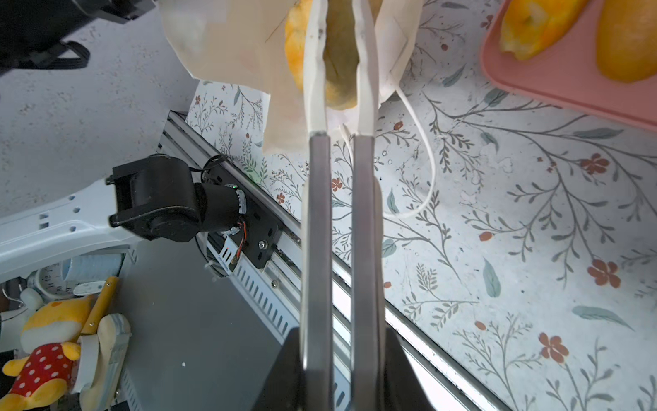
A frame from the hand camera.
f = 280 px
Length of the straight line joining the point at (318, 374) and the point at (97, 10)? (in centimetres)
around 19.0 centimetres
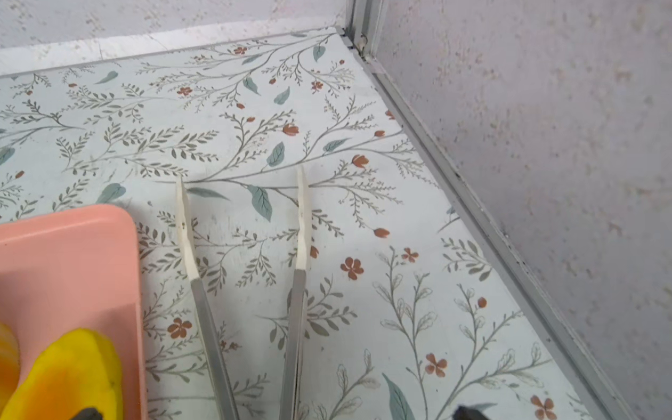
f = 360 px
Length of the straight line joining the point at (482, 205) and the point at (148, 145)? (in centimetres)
around 32.9 centimetres
